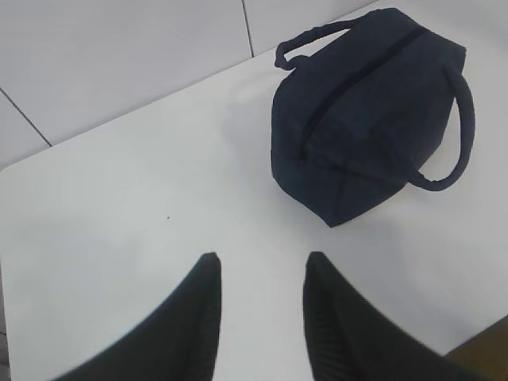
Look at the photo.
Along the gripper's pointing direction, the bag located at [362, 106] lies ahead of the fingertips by 27 cm.
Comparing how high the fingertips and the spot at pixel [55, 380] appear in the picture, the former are higher.
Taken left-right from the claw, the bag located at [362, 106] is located 10 cm to the right.
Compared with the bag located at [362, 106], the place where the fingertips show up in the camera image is lower.
